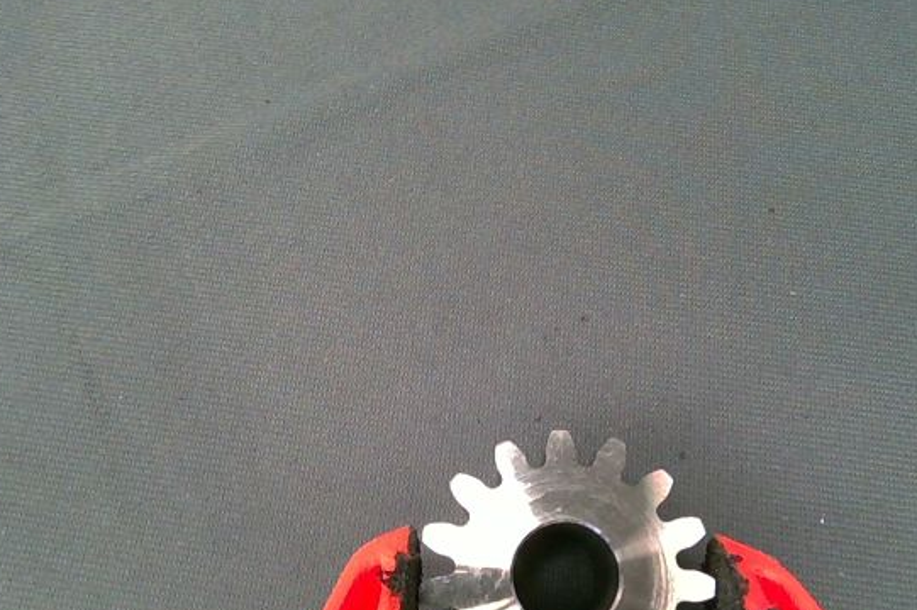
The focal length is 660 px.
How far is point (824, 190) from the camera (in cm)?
13.5
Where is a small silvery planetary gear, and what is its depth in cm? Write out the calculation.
Position in the image: (570, 510)
Edges: (424, 587), (710, 579)
Size in pixels = sqrt((710 - 424)**2 + (587 - 579)**2) = 286 px
Real size ~ 4.0 cm
Depth = focal length * real size / size in pixels = 660 * 4.0 / 286 = 9.2 cm
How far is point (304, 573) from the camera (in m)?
0.116
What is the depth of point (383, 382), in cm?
12.5
